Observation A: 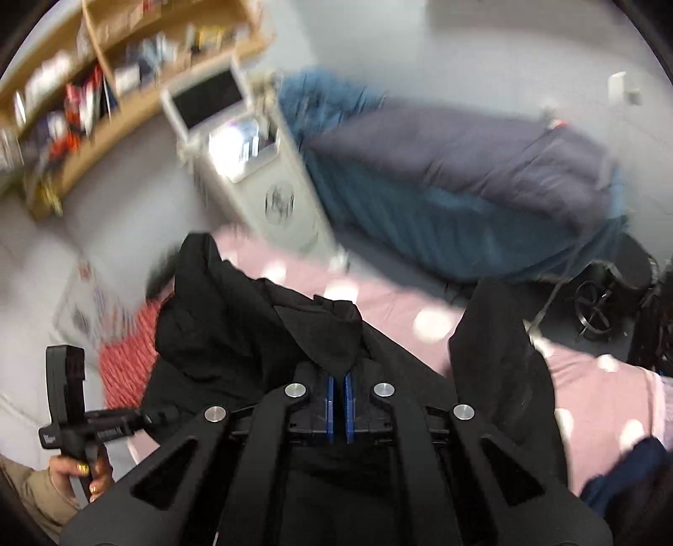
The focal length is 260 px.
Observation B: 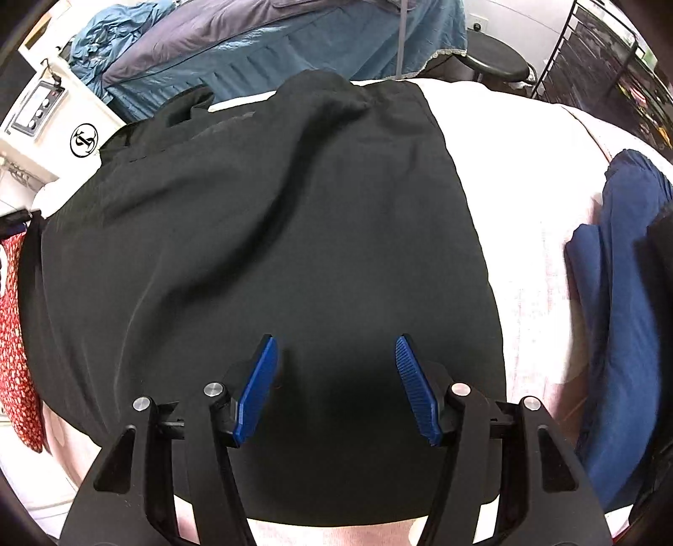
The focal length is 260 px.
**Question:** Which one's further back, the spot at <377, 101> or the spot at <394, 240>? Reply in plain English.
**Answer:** The spot at <377, 101> is deeper.

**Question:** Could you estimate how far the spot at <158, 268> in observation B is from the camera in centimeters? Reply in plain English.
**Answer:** It's 15.1cm away.

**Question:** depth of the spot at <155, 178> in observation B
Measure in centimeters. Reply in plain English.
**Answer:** Roughly 16.7cm from the viewpoint.

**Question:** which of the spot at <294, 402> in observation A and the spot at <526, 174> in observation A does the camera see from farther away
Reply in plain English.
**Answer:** The spot at <526, 174> in observation A, it's more distant.

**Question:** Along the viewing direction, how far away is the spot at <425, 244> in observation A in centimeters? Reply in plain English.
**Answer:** 112.1cm or so.

